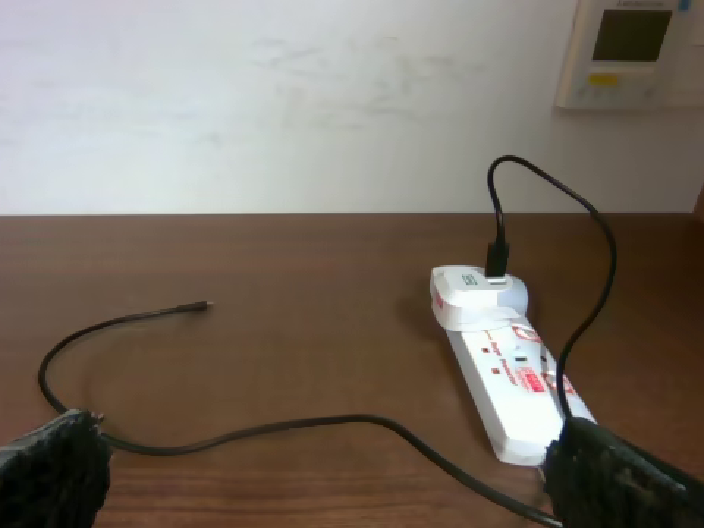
The wall panel located at 637,53 to the white wall located at 233,101, how far? Measure in m. Return JSON. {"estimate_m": 0.469}
the depth at the spot at 77,295? Measure in m. Return JSON. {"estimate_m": 0.435}
Who is nearer to the camera, the spot at 258,475 or the wall panel located at 637,53? Return JSON. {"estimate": "spot at 258,475"}
Length of the straight line joining the spot at 258,475 and the spot at 175,333? Measure in m. Return JSON. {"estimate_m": 0.162}
What's the depth of the white wall located at 233,101 in this frame? Measure in m. Return JSON. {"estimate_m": 0.546}
